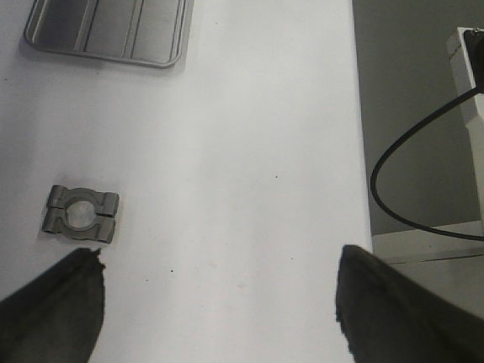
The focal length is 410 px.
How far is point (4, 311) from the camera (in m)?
0.079
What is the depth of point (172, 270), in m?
0.322
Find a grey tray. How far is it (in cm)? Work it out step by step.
Position in the image: (137, 29)
Edge pixels: (24, 32), (185, 32)
Size in pixels = 185 - 24 = 161 px
True size: about 14.9 cm
Depth = focal length * true size / size in pixels = 410 * 14.9 / 161 = 37.9 cm
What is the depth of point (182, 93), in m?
0.387
